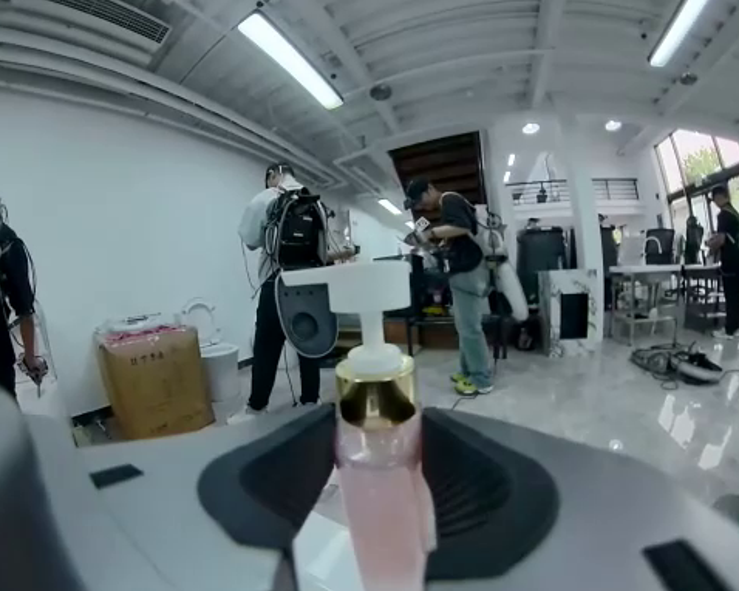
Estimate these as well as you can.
I'm wondering how far the surface at <249, 259> is from the surface at <204, 358>.
a. 238cm b. 138cm c. 699cm d. 408cm
b

i need the depth for the surface at <265, 317>
a. 270cm b. 123cm
b

i need the depth for the surface at <249, 259>
a. 137cm b. 257cm
b

Could you estimate how far the surface at <283, 232> is from the camera?
a. 243cm b. 112cm
b

